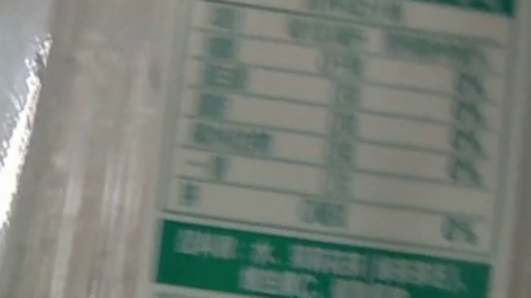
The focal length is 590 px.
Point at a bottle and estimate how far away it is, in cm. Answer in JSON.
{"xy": [317, 205], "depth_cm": 6.1}
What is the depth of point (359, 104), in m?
0.062
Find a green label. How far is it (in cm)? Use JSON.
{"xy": [200, 255], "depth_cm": 6.1}
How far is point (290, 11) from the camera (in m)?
0.063
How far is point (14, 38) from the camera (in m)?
0.112
